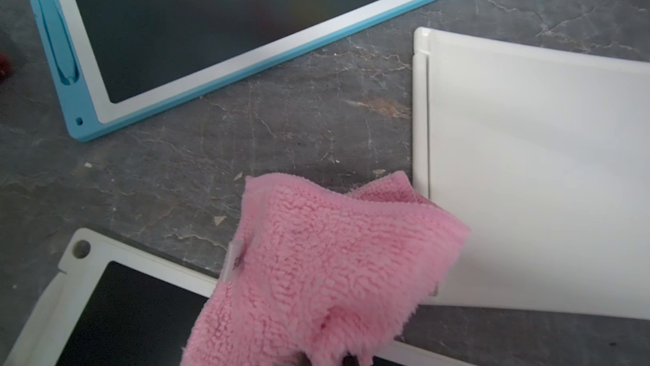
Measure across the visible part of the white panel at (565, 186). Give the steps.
Actual size: about 16.0 cm
Endpoints: (555, 311), (576, 53)
Size in the image = sqrt((576 - 555)^2 + (311 - 53)^2) = 259 px
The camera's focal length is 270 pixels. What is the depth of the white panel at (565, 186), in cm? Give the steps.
Distance from the camera = focal length * actual size / size in the image = 270 * 16.0 / 259 = 16.7 cm
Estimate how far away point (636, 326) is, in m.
0.136
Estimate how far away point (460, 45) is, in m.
0.175
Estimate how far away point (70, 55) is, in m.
0.158
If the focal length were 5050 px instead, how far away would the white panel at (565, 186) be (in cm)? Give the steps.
Distance from the camera = focal length * actual size / size in the image = 5050 * 16.0 / 259 = 312.0 cm
